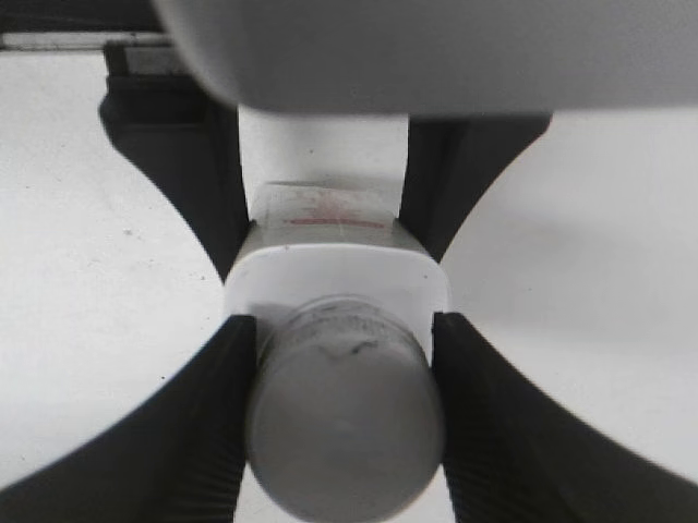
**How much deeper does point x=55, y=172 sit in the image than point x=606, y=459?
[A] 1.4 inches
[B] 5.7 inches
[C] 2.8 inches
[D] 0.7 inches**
[B]

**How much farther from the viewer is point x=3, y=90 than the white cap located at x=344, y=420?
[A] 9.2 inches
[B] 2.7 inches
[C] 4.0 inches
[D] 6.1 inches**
[C]

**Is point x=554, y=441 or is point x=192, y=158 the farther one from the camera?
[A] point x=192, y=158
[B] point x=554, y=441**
[A]

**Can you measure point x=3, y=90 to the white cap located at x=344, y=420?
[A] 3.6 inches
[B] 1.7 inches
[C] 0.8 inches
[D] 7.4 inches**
[D]

